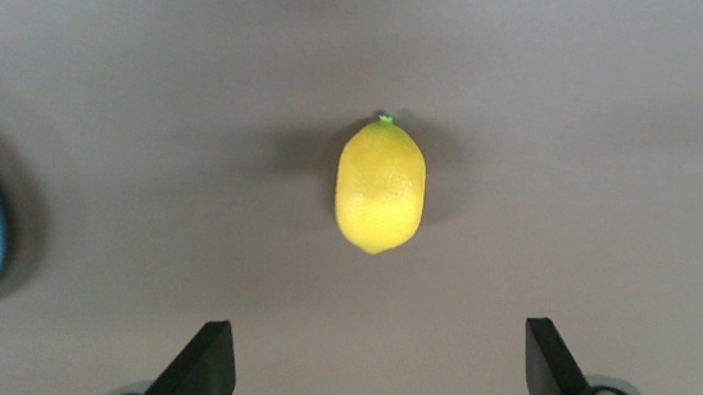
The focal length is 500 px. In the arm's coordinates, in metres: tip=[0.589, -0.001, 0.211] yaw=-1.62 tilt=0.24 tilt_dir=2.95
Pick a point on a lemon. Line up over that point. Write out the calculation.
Lemon: pixel (380, 187)
Going straight down, the gripper lands at: (403, 142)
Error right in the image ≈ -0.014 m
Error up in the image ≈ -0.021 m
Image right, in the arm's axes = (cos(yaw), sin(yaw)) = (cos(-1.62), sin(-1.62)) = (-0.049, -0.999)
Image up, in the arm's axes = (-sin(yaw), cos(yaw)) = (0.999, -0.049)
Move = error right × image right + error up × image up = -0.014 × (-0.049, -0.999) + (-0.021) × (0.999, -0.049) = (-0.020, 0.015) m
New position = tip + move = (0.589, -0.001) + (-0.020, 0.015) = (0.569, 0.014) m
Distance to move = √((-0.020)² + 0.015²) = 0.025 m
Lined up to begin with (within 0.02 m)? 0.025 ≥ 0.02, so no
